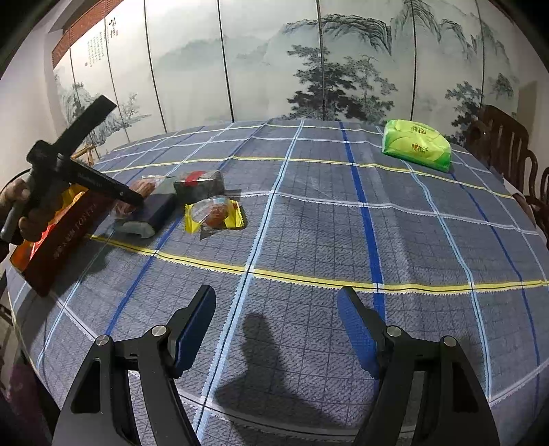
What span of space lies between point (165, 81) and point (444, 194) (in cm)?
141.3

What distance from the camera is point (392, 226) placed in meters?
0.192

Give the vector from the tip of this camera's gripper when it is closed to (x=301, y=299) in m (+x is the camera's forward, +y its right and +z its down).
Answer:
(0.017, 0.018, 0.012)

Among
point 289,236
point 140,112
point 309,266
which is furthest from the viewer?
point 140,112

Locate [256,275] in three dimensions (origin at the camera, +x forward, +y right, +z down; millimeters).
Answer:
(165, -15, 34)

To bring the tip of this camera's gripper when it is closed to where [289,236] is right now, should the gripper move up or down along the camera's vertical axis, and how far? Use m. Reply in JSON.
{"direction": "up", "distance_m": 0.032}

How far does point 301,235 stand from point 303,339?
0.096m

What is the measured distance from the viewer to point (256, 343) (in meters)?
0.125

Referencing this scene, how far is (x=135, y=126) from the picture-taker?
1167 mm

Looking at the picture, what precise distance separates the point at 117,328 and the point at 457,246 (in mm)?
335

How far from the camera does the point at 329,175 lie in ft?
0.901

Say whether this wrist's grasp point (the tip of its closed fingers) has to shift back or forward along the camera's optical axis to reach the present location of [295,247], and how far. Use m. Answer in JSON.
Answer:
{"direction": "forward", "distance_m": 0.055}

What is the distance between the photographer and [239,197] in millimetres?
251

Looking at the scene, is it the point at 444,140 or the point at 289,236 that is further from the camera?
the point at 444,140

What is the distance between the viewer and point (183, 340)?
6.8 cm

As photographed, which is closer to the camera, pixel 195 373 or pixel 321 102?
pixel 195 373

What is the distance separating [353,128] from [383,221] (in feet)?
1.205

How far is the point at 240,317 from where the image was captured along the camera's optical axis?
0.457 feet

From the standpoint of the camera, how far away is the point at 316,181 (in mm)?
266

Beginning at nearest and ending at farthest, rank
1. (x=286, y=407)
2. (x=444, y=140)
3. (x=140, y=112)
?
(x=286, y=407)
(x=444, y=140)
(x=140, y=112)

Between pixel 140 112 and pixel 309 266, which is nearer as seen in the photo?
pixel 309 266

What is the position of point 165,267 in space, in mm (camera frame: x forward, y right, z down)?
(177, -103, 33)

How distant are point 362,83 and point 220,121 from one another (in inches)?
31.43

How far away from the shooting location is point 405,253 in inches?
6.51

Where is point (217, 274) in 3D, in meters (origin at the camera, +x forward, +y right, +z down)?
(0.168, -0.048, 0.035)

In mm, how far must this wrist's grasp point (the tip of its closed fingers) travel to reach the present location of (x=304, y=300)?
29

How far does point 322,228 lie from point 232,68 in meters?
1.087
